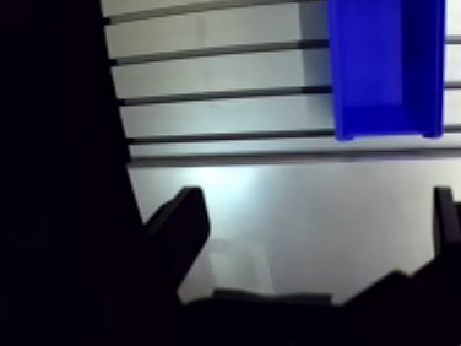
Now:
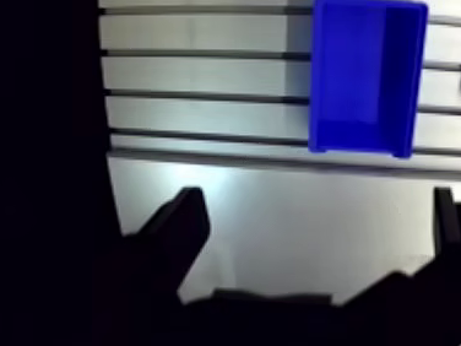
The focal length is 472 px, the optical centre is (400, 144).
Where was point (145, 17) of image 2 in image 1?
[152, 21]
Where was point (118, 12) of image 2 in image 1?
[123, 19]
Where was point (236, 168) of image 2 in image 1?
[261, 166]
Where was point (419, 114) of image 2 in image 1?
[447, 91]
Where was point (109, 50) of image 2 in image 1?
[119, 59]
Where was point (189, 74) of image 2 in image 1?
[203, 74]
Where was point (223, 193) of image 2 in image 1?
[249, 192]
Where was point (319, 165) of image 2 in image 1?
[347, 153]
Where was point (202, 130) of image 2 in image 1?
[223, 130]
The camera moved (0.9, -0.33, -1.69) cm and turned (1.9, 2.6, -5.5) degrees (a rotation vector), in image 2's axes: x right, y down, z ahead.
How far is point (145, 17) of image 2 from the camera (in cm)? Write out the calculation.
Same point in image 1: (152, 21)
Lens distortion: too large to triangulate
Estimated depth ≈ 46.2 cm
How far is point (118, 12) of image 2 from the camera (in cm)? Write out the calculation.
Same point in image 1: (123, 19)
Lens distortion: too large to triangulate
Estimated depth ≈ 46.2 cm
